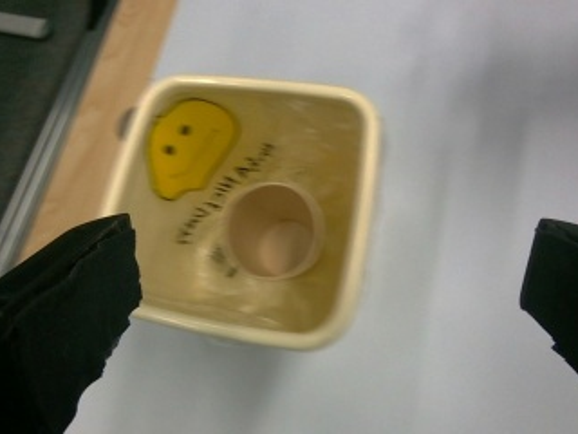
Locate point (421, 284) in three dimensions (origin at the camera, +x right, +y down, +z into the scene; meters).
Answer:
(0.116, 0.059, 0.340)

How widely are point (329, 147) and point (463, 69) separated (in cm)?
19.5

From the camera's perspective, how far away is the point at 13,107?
4.320 feet

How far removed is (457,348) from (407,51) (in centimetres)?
29.2

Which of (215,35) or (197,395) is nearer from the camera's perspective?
(197,395)

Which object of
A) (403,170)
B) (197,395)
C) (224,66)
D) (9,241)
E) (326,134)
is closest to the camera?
(326,134)

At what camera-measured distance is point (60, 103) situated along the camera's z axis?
1.295 meters

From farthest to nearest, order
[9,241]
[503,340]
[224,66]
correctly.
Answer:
[9,241] > [224,66] > [503,340]

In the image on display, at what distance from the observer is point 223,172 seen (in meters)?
0.334

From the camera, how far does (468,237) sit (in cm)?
34.5

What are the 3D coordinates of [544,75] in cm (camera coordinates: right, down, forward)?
(24.7, -13.7, 37.4)

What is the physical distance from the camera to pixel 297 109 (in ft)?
0.861

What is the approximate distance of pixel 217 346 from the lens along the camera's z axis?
0.353 m

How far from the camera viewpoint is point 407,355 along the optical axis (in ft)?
1.072

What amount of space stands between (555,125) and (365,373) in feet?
0.936

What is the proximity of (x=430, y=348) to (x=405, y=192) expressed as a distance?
0.138 m

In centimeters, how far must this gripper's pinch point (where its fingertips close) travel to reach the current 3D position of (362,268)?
10.4

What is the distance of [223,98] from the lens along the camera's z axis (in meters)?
0.273

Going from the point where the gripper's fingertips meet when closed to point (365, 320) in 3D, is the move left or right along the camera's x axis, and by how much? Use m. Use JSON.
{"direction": "right", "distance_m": 0.056}

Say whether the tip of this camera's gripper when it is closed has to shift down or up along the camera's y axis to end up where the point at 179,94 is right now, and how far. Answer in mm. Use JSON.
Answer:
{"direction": "up", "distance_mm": 91}

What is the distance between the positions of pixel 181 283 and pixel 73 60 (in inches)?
52.39

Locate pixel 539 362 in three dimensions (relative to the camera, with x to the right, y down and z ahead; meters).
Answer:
(0.201, 0.117, 0.310)

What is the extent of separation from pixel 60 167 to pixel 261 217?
28.2cm

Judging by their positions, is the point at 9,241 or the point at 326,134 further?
the point at 9,241

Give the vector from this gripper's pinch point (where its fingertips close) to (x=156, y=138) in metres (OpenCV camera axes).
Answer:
(-0.103, -0.062, 0.161)

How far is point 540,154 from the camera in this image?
355 millimetres
